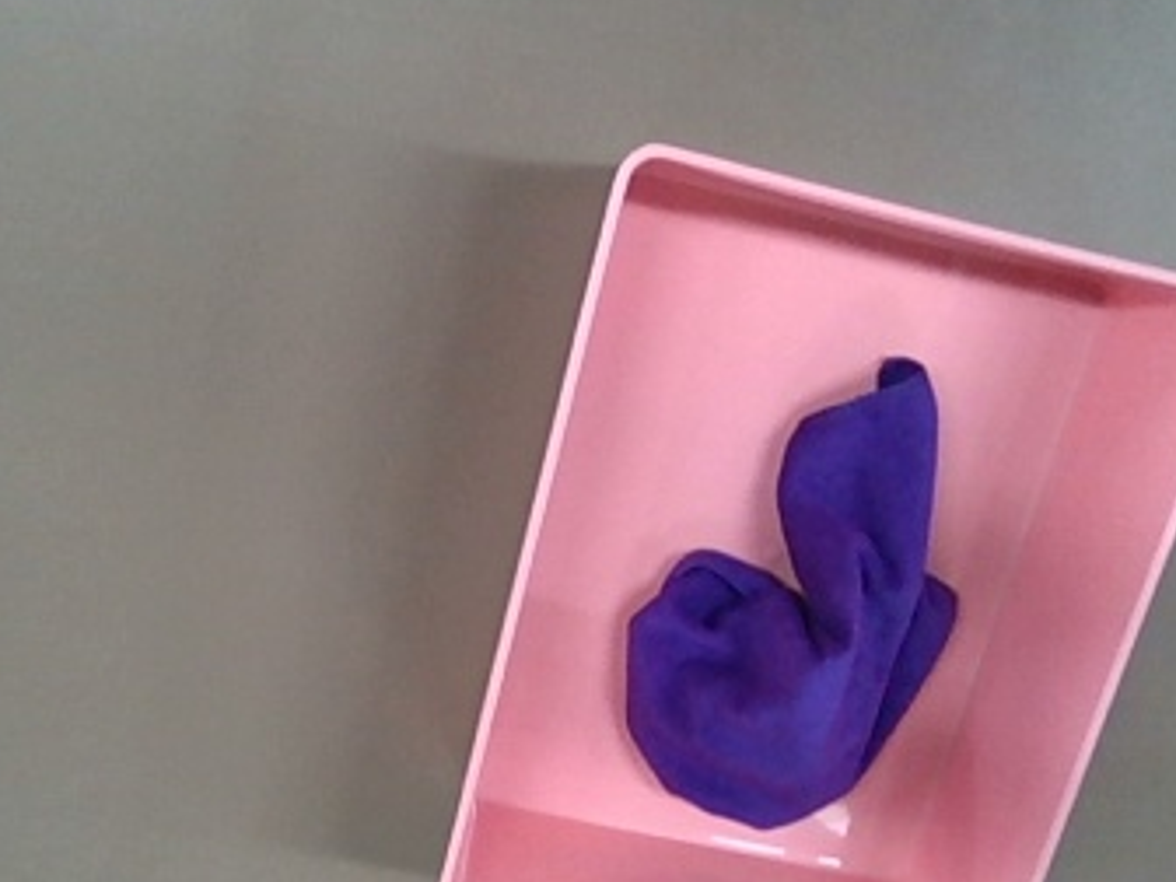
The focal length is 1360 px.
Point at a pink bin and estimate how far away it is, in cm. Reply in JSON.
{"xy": [750, 295], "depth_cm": 58.3}
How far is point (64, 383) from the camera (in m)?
0.59
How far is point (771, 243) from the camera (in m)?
0.58
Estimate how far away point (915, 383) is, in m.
0.58
